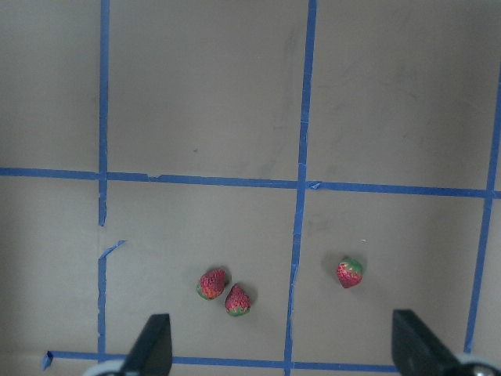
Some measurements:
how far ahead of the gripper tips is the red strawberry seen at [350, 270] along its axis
27.2 cm
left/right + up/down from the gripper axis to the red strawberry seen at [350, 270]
right 10.4 cm / down 6.8 cm
